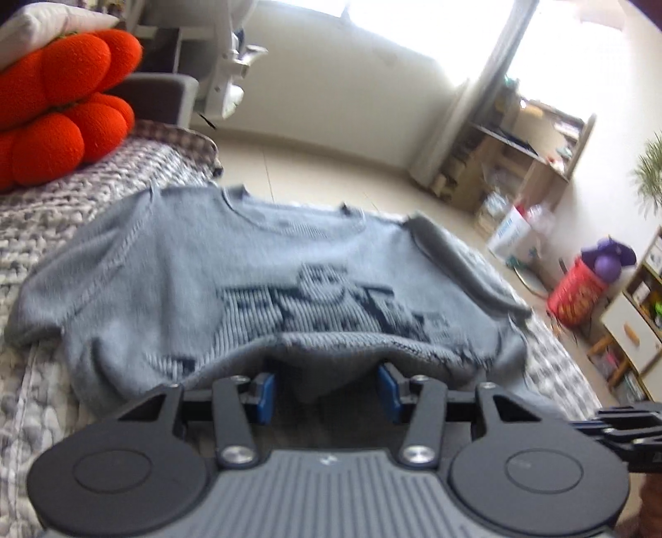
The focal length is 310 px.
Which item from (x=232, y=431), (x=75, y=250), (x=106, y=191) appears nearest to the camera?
(x=232, y=431)

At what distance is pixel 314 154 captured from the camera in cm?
209.2

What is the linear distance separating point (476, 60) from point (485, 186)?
1030 mm

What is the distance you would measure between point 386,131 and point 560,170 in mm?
1308

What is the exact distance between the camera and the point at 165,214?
27.4 cm

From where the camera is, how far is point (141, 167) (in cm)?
41.1

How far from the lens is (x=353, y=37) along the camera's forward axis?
1.581 meters

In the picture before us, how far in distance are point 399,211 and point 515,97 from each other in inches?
62.94

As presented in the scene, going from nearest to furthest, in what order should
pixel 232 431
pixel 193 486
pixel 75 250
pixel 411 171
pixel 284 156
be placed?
pixel 193 486, pixel 232 431, pixel 75 250, pixel 284 156, pixel 411 171

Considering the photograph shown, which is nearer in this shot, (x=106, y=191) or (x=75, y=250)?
(x=75, y=250)

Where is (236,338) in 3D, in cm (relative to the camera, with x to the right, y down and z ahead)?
(-5.6, 2.9, 18.3)

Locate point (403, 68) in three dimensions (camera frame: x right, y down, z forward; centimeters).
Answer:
(55.3, -163.3, 178.7)

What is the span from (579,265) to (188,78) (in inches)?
72.55

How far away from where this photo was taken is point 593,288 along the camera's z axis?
118.5 cm

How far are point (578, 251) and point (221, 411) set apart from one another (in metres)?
2.058

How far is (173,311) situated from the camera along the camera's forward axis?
19.0cm

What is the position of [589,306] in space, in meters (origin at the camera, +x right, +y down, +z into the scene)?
(1.412, 0.079, 1.227)

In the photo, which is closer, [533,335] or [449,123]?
[533,335]

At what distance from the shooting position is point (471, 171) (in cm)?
208.2

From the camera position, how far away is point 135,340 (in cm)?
16.7

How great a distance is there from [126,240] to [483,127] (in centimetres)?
265.3

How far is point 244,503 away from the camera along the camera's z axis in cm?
4.5

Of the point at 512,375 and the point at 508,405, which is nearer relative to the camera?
the point at 508,405
